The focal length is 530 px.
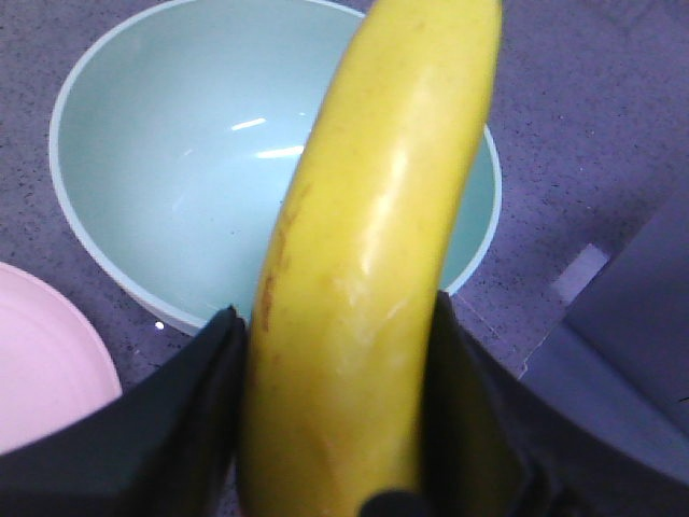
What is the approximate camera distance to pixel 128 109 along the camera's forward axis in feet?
0.857

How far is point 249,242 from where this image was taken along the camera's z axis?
29.9 cm

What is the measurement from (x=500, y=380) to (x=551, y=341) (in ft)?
0.821

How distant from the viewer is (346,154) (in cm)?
10.6

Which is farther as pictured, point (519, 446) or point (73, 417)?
point (73, 417)

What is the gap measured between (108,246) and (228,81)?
133mm

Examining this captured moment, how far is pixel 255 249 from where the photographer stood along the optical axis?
0.297 m

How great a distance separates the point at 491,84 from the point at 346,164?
4.2cm

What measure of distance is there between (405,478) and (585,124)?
399 millimetres

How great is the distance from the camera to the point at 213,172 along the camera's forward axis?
0.310 metres

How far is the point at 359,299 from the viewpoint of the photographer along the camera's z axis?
9.9 cm

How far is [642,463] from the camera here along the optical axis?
0.071m

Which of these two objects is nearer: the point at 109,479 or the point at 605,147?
the point at 109,479

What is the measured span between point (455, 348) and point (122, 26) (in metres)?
0.219

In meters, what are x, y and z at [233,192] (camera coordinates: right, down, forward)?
(-0.066, -0.025, 0.311)

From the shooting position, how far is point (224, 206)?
30.5 cm

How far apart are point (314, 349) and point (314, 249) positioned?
19 millimetres

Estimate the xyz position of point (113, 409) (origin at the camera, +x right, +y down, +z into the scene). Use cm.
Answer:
(-3.4, 2.6, 7.9)

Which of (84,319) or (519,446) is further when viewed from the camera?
(84,319)

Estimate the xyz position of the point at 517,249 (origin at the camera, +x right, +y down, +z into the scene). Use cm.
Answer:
(11.3, 1.0, 34.9)

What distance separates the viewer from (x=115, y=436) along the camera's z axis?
0.236 feet

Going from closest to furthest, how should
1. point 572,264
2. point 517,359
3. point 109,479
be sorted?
point 109,479 < point 517,359 < point 572,264

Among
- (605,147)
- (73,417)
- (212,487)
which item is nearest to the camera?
(212,487)
